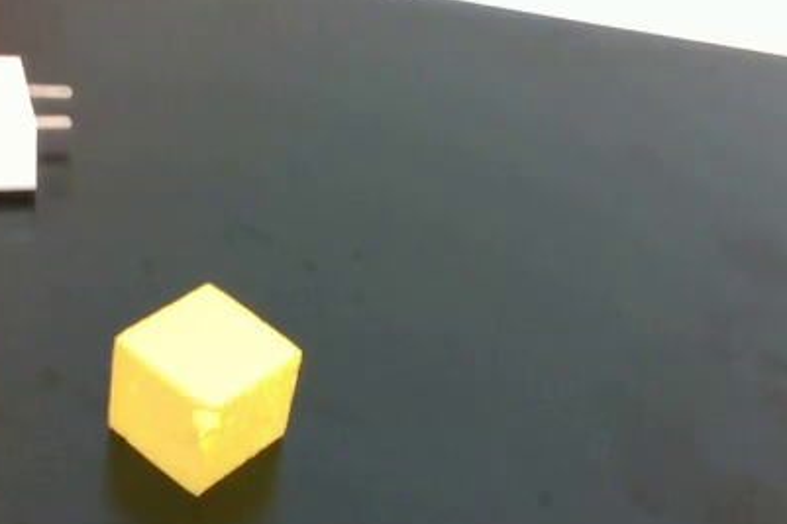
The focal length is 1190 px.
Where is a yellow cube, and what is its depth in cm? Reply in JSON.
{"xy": [205, 385], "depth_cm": 31.3}
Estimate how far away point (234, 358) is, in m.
0.32
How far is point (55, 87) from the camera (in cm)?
43.5
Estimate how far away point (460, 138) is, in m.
0.49
